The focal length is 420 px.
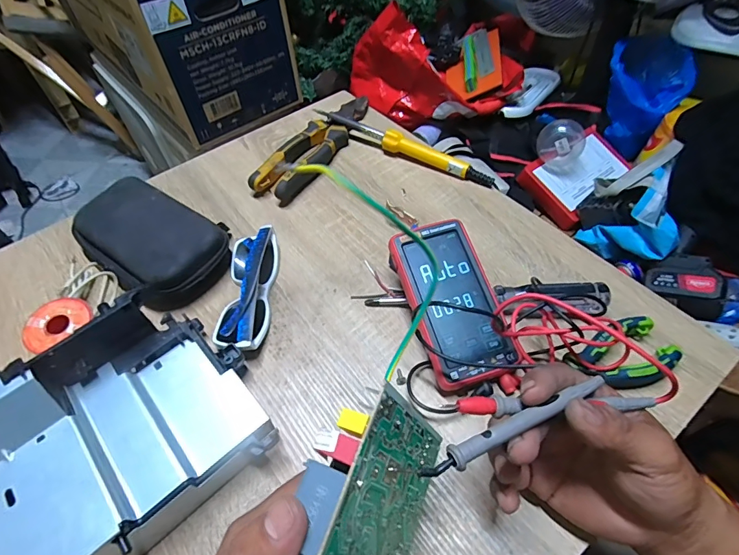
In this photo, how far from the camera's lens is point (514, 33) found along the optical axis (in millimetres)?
1162

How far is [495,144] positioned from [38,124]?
2083 mm

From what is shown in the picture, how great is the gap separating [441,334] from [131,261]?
0.984 ft

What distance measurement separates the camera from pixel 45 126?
189.3cm

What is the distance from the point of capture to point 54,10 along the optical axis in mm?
1457

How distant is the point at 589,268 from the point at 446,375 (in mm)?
205

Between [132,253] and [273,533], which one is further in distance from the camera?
[132,253]

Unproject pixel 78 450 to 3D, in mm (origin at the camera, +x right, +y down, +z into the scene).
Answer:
(-198, 118, 283)

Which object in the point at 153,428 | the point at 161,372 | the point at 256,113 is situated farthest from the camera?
the point at 256,113

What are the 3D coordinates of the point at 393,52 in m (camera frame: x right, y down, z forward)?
(0.052, -0.486, 0.903)

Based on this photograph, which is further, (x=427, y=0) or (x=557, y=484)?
(x=427, y=0)

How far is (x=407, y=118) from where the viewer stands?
1.004 metres

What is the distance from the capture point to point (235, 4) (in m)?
0.738

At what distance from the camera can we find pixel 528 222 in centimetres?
47.6

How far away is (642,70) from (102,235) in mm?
1076

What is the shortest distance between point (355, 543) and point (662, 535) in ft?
0.655

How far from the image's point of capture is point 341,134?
0.566 meters

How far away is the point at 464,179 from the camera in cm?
51.9

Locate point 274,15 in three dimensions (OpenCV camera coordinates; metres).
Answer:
(-0.180, -0.498, 0.791)

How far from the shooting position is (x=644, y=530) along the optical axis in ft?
0.849

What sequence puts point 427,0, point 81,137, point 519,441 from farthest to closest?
1. point 81,137
2. point 427,0
3. point 519,441

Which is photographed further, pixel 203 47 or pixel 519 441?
pixel 203 47

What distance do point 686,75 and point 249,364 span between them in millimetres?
1037
